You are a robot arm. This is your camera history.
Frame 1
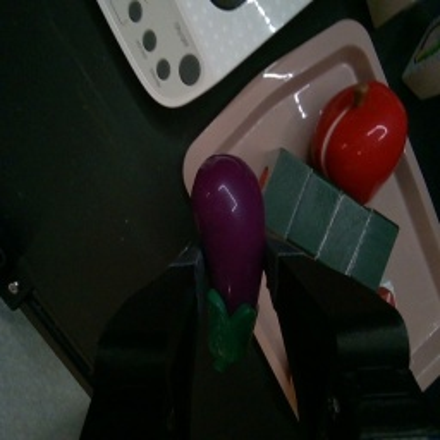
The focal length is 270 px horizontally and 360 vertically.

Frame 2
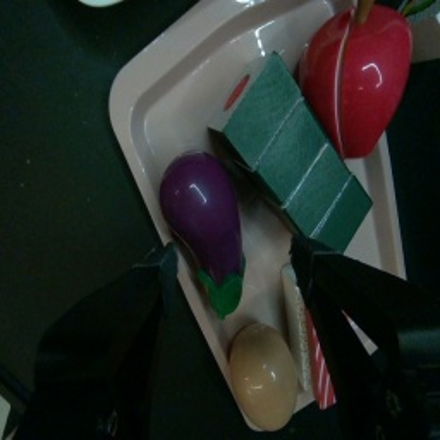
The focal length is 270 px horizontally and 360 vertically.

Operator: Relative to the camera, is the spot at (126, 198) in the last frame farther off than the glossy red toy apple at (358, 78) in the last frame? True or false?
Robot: true
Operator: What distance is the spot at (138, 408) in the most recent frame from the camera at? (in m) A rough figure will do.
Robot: 0.10m
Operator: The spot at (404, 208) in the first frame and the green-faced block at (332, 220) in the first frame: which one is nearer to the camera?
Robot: the green-faced block at (332, 220) in the first frame
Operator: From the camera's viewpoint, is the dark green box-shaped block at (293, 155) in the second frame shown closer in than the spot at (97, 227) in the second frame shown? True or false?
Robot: true
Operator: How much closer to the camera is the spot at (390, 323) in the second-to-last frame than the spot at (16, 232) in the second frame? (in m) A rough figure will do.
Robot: 0.08m
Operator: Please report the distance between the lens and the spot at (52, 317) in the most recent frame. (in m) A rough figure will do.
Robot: 0.17m
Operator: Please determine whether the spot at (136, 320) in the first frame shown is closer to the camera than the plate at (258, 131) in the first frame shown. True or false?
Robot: true
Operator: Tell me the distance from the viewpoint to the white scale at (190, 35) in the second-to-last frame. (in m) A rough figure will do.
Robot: 0.19m
